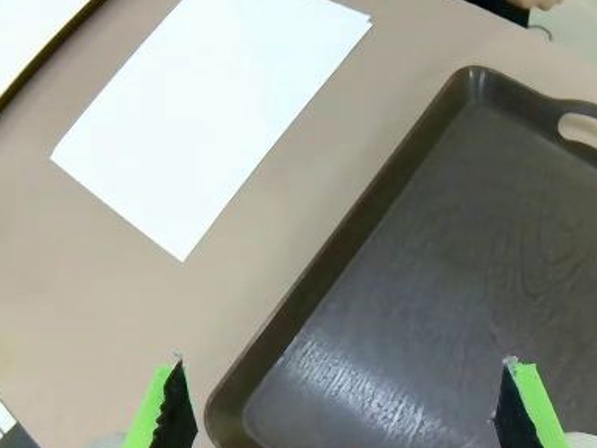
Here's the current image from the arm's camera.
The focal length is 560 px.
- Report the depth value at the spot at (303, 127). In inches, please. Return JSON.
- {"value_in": 20.2}
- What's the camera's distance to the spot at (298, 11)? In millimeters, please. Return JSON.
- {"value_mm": 568}
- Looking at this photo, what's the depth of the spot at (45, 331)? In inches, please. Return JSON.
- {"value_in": 19.3}
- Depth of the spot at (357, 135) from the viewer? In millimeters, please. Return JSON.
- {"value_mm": 499}
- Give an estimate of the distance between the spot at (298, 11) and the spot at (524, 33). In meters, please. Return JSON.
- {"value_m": 0.236}
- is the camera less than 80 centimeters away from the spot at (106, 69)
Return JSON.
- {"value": true}
